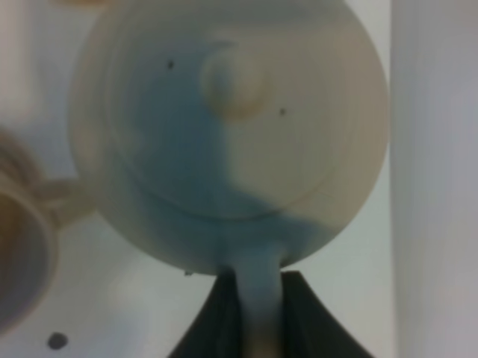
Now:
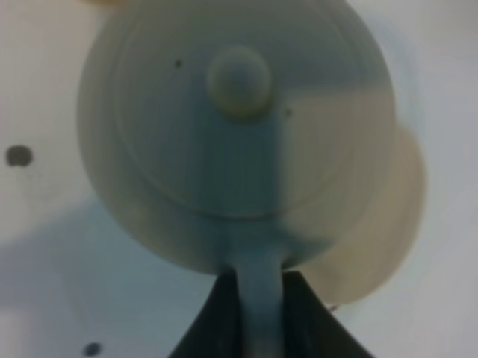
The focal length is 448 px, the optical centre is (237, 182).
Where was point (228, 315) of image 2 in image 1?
on the gripper
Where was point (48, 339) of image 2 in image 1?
out of view
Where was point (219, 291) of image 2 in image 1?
on the gripper
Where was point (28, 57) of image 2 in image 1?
out of view
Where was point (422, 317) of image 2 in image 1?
out of view
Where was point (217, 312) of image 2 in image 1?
on the gripper
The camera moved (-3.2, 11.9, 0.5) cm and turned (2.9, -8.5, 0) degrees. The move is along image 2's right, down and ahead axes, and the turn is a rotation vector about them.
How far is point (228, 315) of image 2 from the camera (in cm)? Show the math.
Match in image 1: it moves with the camera, so can't triangulate
Depth ≈ 9.3 cm
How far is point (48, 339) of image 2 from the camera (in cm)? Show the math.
Match in image 1: out of view, so can't triangulate
Depth ≈ 16.6 cm
